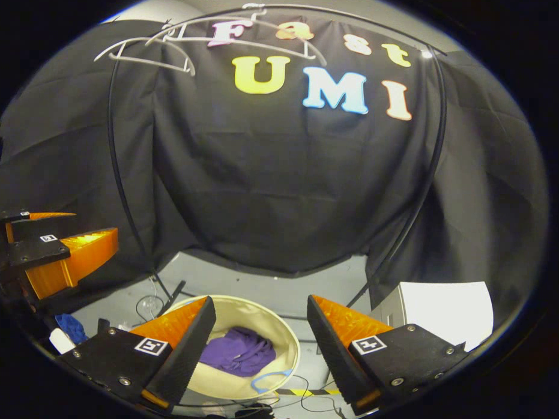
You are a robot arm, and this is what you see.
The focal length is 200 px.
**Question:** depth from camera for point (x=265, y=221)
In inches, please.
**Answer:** 45.3

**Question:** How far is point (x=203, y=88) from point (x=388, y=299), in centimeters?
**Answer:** 142.5

